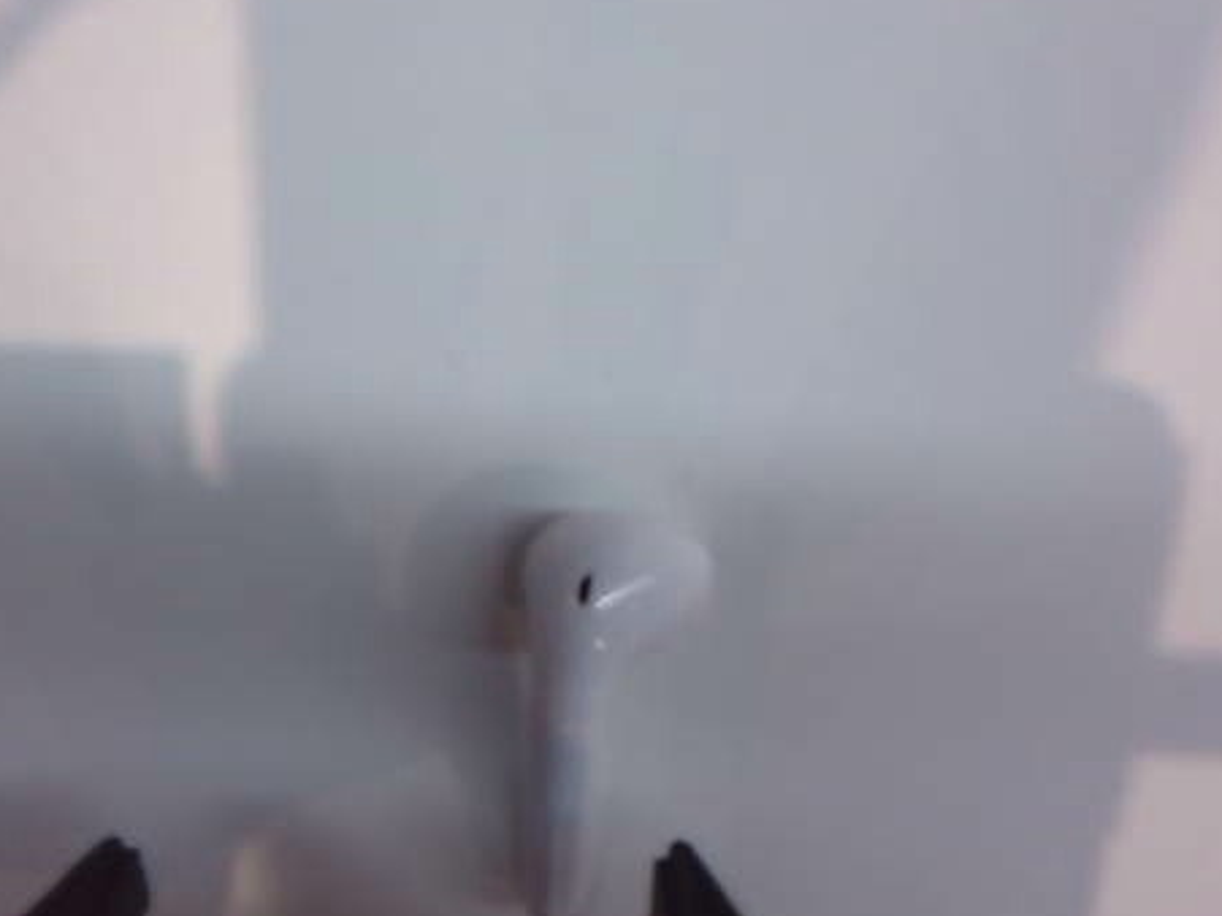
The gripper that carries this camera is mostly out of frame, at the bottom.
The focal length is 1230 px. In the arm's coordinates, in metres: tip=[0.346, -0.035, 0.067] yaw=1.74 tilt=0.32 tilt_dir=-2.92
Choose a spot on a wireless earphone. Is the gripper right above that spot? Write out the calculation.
Wireless earphone: pixel (573, 689)
Where the gripper would land: (443, 703)
Offset right in the image ≈ 0.014 m
Offset up in the image ≈ 0.003 m
Image right, in the arm's axes = (cos(yaw), sin(yaw)) = (cos(1.74), sin(1.74)) = (-0.168, 0.986)
Image up, in the arm's axes = (-sin(yaw), cos(yaw)) = (-0.986, -0.168)
Move = offset right · image right + offset up · image up = 0.014 · (-0.168, 0.986) + 0.003 · (-0.986, -0.168) = (-0.005, 0.013) m
New position = tip + move = (0.346, -0.035) + (-0.005, 0.013) = (0.341, -0.022) m
Distance to move = √((-0.005)² + 0.013²) = 0.014 m
Lined up (within 0.02 m)? 0.014 < 0.02, so yes
